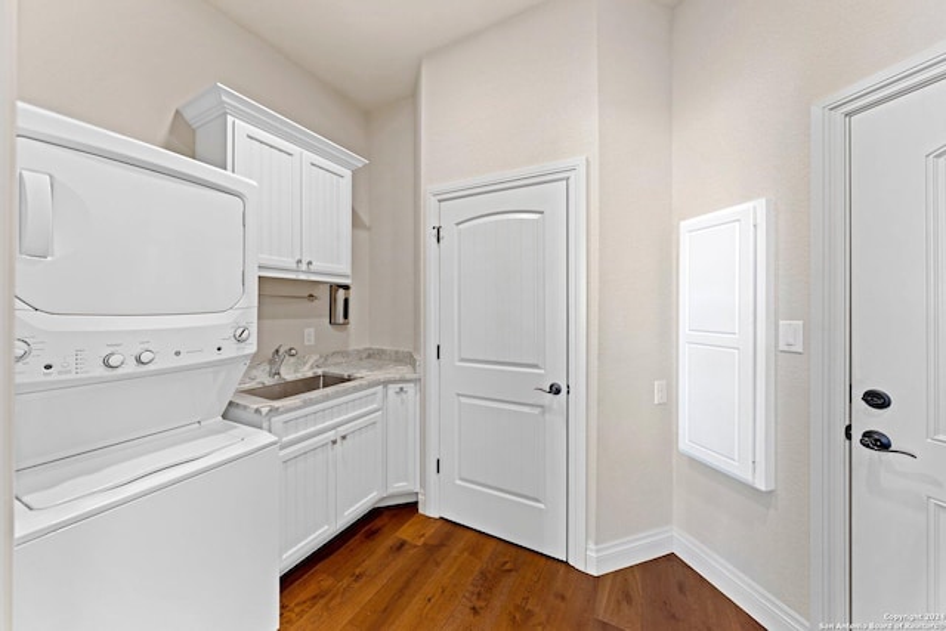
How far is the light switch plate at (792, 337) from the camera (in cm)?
159.4
